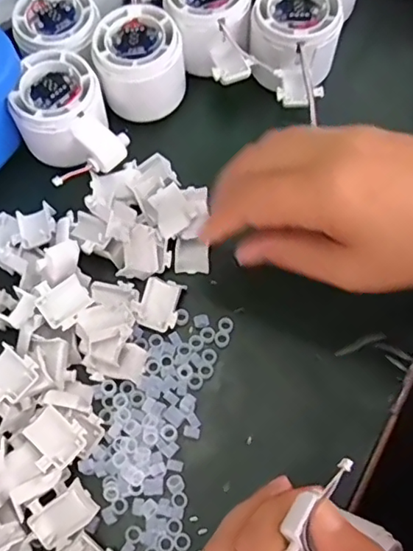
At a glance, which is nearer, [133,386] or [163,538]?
[163,538]

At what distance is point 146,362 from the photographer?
31.9cm

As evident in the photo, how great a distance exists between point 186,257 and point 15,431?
14.4 cm

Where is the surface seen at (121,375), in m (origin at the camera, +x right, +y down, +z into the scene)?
(-0.049, 0.058, 0.315)

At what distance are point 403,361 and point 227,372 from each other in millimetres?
101

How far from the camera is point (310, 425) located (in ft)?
1.014

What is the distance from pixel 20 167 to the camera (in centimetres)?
38.0

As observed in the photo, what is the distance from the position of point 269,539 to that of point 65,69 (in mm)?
296

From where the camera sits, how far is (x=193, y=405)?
308 mm

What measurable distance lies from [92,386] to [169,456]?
0.061 metres

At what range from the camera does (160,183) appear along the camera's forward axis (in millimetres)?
348

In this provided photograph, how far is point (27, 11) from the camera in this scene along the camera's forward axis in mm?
375

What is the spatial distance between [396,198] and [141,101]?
0.203m

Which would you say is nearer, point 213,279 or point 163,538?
point 163,538

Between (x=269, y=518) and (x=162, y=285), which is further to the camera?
(x=162, y=285)

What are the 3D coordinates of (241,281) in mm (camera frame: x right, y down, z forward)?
(22, 4, 345)

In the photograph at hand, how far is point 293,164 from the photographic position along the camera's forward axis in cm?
25.8

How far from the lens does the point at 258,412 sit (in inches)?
12.26

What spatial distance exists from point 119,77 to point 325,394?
0.770 feet

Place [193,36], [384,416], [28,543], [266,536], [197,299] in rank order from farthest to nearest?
1. [193,36]
2. [197,299]
3. [384,416]
4. [28,543]
5. [266,536]

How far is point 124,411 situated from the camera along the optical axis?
305 mm

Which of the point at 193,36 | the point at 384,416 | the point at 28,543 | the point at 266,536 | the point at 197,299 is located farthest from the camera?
the point at 193,36

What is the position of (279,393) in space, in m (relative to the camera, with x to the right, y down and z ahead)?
(0.042, 0.068, 0.317)
